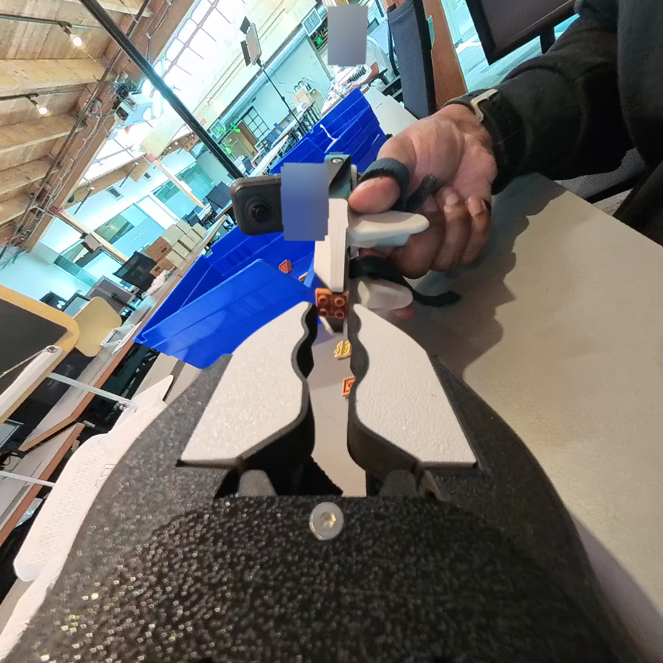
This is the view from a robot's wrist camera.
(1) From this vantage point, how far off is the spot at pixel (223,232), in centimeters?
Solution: About 302.0 cm.
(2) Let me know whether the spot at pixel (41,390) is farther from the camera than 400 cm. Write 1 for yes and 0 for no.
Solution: 0
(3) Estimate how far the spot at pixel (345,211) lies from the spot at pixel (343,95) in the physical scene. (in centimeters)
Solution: Roughly 417.9 cm.
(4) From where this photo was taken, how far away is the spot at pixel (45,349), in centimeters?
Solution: 45.0 cm, roughly.
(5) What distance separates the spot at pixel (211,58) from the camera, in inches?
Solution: The depth is 195.9 in.
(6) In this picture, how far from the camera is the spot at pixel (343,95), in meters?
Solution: Somewhere near 3.299 m.
